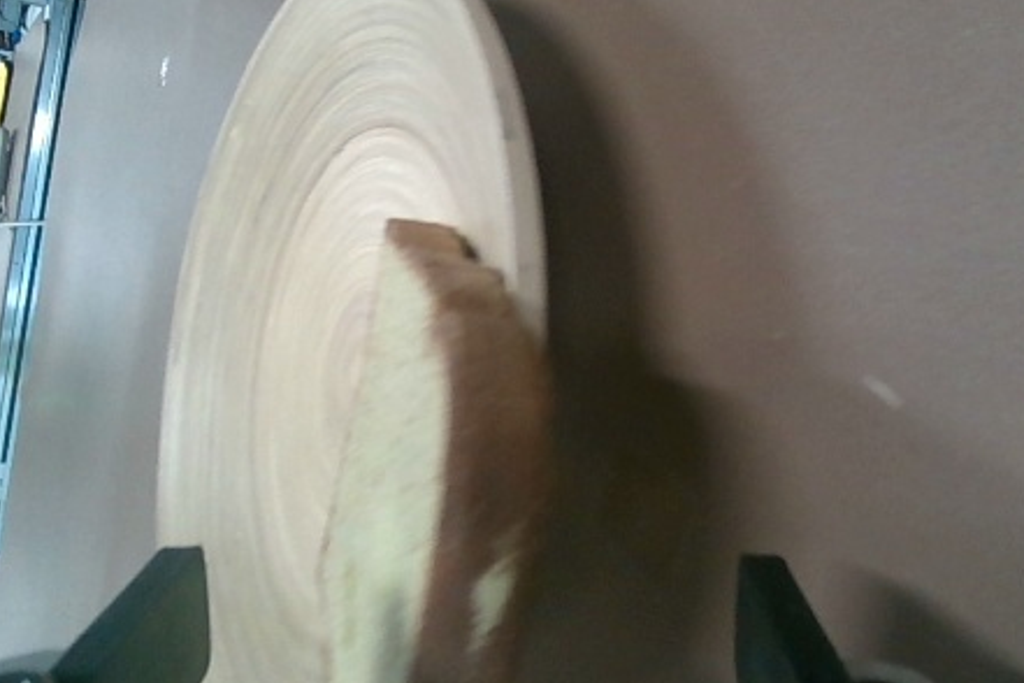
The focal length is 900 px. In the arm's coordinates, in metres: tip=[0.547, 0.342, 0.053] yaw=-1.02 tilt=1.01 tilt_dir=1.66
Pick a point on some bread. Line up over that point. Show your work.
Bread: pixel (442, 558)
Where the gripper would land: (480, 584)
Error right in the image ≈ 0.016 m, ignoring height (the point only appears left of the landing spot because of the viewpoint)
Error up in the image ≈ 0.005 m
Image right, in the arm's axes = (cos(yaw), sin(yaw)) = (cos(-1.02), sin(-1.02)) = (0.523, -0.852)
Image up, in the arm's axes = (-sin(yaw), cos(yaw)) = (0.852, 0.523)
Move = error right × image right + error up × image up = 0.016 × (0.523, -0.852) + 0.005 × (0.852, 0.523) = (0.013, -0.011) m
Goal = tip + move = (0.547, 0.342) + (0.013, -0.011) = (0.560, 0.331) m
Distance to move = √(0.013² + (-0.011)²) = 0.017 m
Lined up already (within 0.02 m)? 0.017 < 0.02, so yes
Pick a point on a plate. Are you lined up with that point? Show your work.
Plate: pixel (303, 277)
Where the gripper would land: (480, 584)
Error right in the image ≈ -0.196 m
Error up in the image ≈ 0.104 m
Image right, in the arm's axes = (cos(yaw), sin(yaw)) = (cos(-1.02), sin(-1.02)) = (0.523, -0.852)
Image up, in the arm's axes = (-sin(yaw), cos(yaw)) = (0.852, 0.523)
Move = error right × image right + error up × image up = -0.196 × (0.523, -0.852) + 0.104 × (0.852, 0.523) = (-0.014, 0.221) m
Goal = tip + move = (0.547, 0.342) + (-0.014, 0.221) = (0.533, 0.563) m
Distance to move = √((-0.014)² + 0.221²) = 0.221 m
Lined up (within 0.02 m)? 0.221 ≥ 0.02, so no
